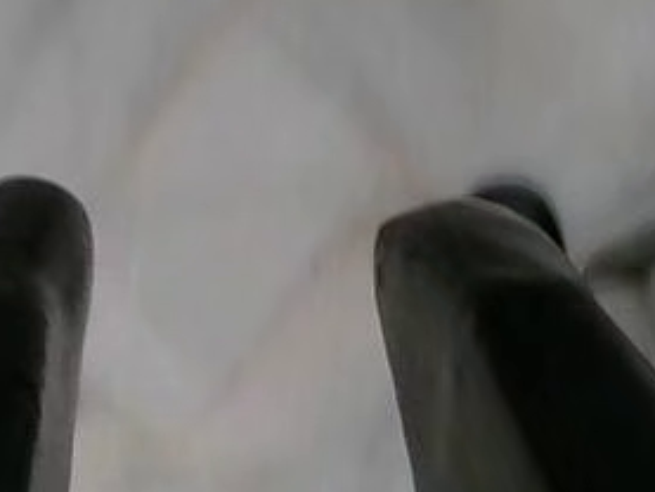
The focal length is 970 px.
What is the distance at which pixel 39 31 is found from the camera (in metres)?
0.627

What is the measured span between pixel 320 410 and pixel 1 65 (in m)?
0.317

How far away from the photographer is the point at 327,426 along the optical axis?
2.124 feet

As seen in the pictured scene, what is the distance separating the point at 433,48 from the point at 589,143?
0.373ft

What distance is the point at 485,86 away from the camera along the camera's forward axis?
631 millimetres

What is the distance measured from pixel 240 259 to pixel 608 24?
275 mm

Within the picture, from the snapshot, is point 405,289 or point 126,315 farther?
point 126,315

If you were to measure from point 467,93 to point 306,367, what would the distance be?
0.205 m

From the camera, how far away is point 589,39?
0.630 meters

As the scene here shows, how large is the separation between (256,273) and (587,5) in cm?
26.9

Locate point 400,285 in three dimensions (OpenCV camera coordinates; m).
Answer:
(0.007, 0.004, 0.099)

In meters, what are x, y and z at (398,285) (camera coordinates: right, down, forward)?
(0.007, 0.004, 0.099)

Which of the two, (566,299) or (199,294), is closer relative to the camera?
(566,299)

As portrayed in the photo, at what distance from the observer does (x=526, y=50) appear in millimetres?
630

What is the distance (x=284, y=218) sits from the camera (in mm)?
637

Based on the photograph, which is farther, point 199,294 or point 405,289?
point 199,294

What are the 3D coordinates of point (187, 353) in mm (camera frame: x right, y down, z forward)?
(-93, 72, 643)

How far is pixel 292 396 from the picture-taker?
64.6 cm

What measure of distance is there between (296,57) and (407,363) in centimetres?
54.8

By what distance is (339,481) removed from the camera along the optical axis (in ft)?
2.134

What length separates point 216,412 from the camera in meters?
0.647
